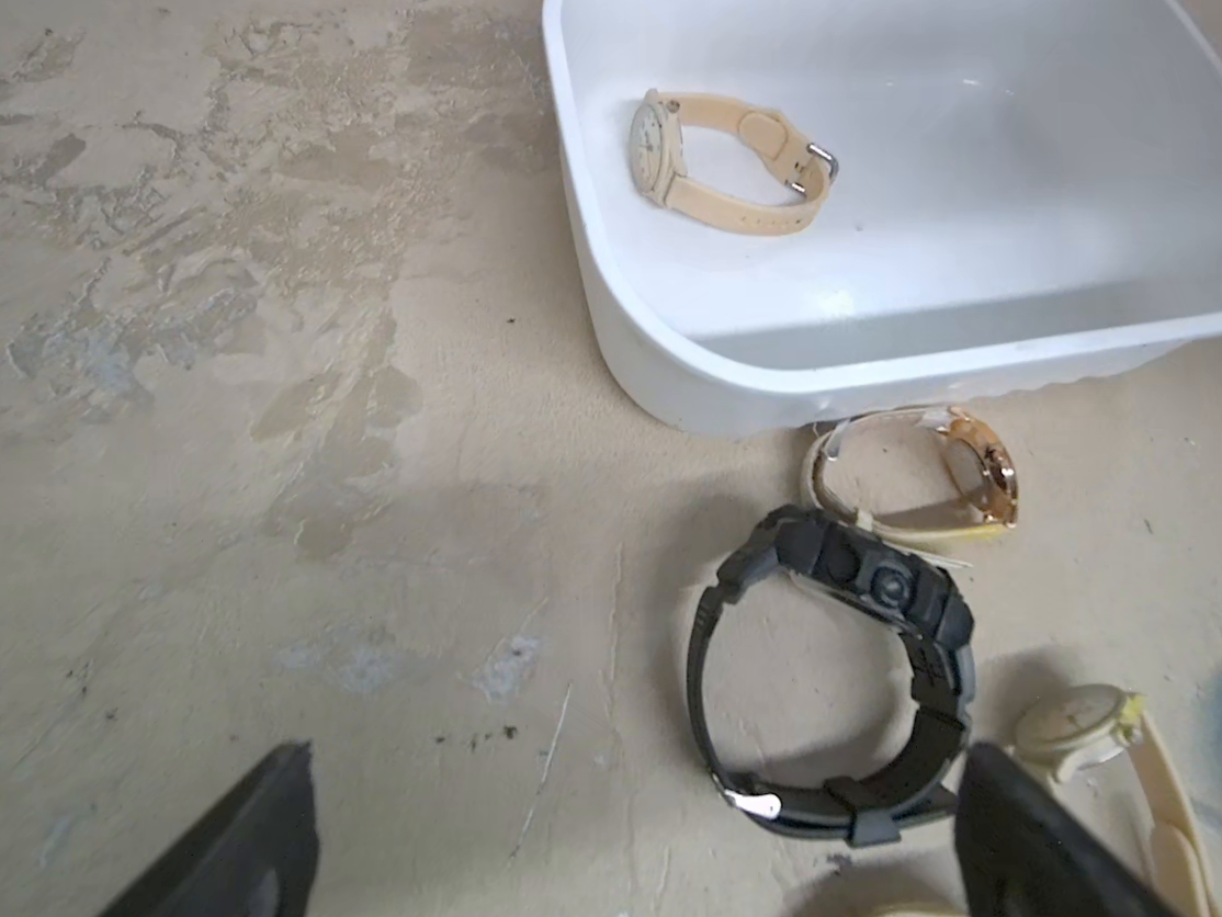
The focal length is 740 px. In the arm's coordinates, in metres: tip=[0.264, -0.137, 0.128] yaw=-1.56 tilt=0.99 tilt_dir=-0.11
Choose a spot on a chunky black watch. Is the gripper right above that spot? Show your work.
Chunky black watch: at (890, 584)
Going straight down, the gripper lands at: (564, 783)
Offset right in the image: about 0.071 m
Offset up in the image: about 0.037 m
Image right, in the arm's axes = (cos(yaw), sin(yaw)) = (cos(-1.56), sin(-1.56)) = (0.011, -1.000)
Image up, in the arm's axes = (-sin(yaw), cos(yaw)) = (1.000, 0.011)
Move = offset right * image right + offset up * image up = 0.071 * (0.011, -1.000) + 0.037 * (1.000, 0.011) = (0.038, -0.071) m
New position = tip + move = (0.264, -0.137) + (0.038, -0.071) = (0.302, -0.208) m
Distance to move = sqrt(0.038^2 + (-0.071)^2) = 0.081 m
Lined up (within 0.02 m)? 0.081 >= 0.02, so no
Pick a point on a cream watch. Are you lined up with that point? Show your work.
Cream watch: at (795, 159)
Going straight down, the gripper lands at: (564, 783)
Offset right in the image: about 0.078 m
Offset up in the image: about 0.194 m
Image right, in the arm's axes = (cos(yaw), sin(yaw)) = (cos(-1.56), sin(-1.56)) = (0.011, -1.000)
Image up, in the arm's axes = (-sin(yaw), cos(yaw)) = (1.000, 0.011)
Move = offset right * image right + offset up * image up = 0.078 * (0.011, -1.000) + 0.194 * (1.000, 0.011) = (0.195, -0.076) m
New position = tip + move = (0.264, -0.137) + (0.195, -0.076) = (0.459, -0.213) m
Distance to move = sqrt(0.195^2 + (-0.076)^2) = 0.209 m
Lined up (within 0.02 m)? 0.209 >= 0.02, so no
